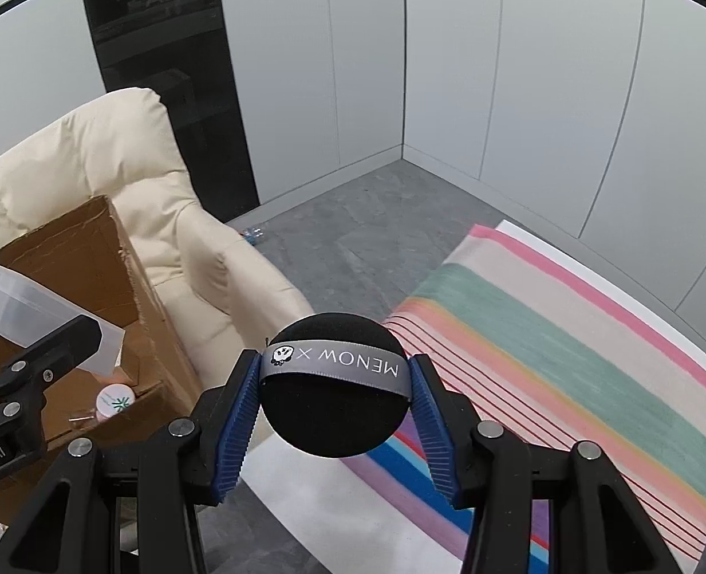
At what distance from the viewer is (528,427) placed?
33.0 cm

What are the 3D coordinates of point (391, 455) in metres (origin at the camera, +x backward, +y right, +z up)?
(-0.321, 0.040, -0.167)

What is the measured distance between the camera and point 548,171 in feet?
3.45

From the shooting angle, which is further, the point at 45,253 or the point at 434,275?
the point at 434,275

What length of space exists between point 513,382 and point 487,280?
0.16 m

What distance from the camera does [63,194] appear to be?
0.43 metres

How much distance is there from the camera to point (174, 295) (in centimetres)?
51.5

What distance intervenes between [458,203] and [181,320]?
3.837 ft

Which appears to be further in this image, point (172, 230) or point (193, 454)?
point (172, 230)

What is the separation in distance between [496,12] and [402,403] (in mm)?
1266

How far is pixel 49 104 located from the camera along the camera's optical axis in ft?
1.80

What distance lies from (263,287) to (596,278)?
1.628 feet

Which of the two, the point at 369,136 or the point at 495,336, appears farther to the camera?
the point at 369,136

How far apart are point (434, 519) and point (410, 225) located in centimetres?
109.1

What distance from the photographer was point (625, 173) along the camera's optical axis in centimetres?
81.0

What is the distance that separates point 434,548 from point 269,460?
0.18 metres

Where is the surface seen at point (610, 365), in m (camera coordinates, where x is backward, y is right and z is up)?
(-0.368, 0.340, -0.107)

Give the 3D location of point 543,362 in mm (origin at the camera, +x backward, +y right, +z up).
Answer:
(-381, 234, -94)

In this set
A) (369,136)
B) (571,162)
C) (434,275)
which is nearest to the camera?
(434,275)

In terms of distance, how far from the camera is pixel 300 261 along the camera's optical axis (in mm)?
1161

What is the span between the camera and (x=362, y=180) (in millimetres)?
1475

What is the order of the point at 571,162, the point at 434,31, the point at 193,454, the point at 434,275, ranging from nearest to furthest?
the point at 193,454, the point at 434,275, the point at 571,162, the point at 434,31

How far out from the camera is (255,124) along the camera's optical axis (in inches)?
40.64
